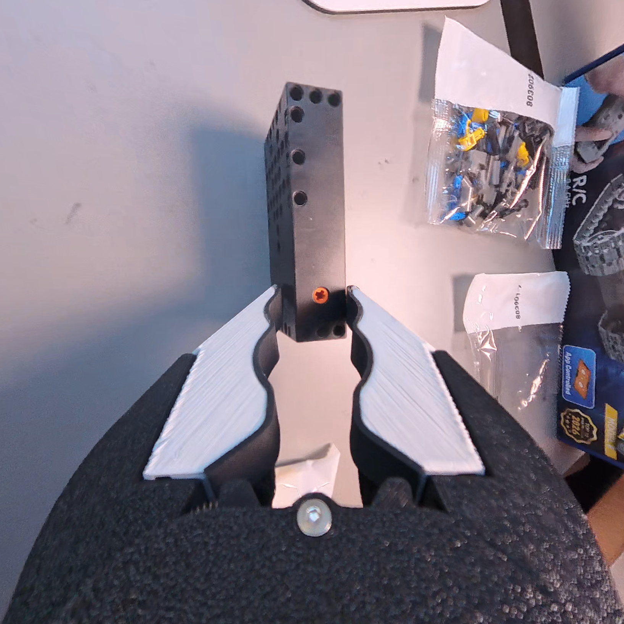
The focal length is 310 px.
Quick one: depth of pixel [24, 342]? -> 14.5 cm
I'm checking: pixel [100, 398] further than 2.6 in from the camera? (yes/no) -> Yes
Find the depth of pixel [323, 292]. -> 13.6 cm
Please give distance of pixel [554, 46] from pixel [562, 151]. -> 9.3 cm
